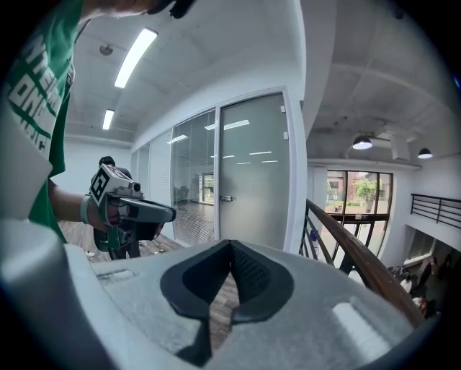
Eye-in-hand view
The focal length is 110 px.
**Depth reading at the door at (252, 174) in m?**
1.26 m.

**Need depth of the spot at (169, 148) from the camera. Answer in m.**
1.95 m.

**Assess if the spot at (299, 118) is at a larger distance from the camera than the spot at (167, 174).**
No.

**Depth of the spot at (253, 117) from the viewer in m?**
1.22 m.

**How much more depth does the spot at (156, 137) have than the spot at (237, 171) in m?**
0.87 m.

**What's the distance to the spot at (209, 176) from the camera position in m?**
1.51 m.

